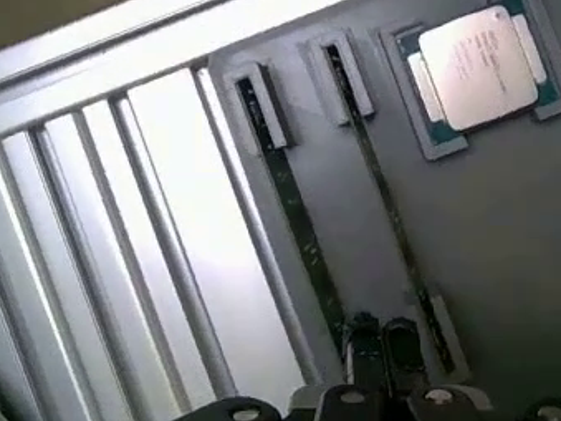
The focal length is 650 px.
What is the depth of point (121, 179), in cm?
28.5
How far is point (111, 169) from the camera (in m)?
0.28
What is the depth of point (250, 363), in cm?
28.3
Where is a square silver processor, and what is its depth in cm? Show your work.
Position in the image: (477, 62)
Opposite edges: (460, 17), (496, 119)
Size in the image = sqrt((496 - 460)^2 + (119 - 17)^2) = 108 px
Real size: about 4.2 cm
Depth = focal length * real size / size in the image = 650 * 4.2 / 108 = 25.3 cm
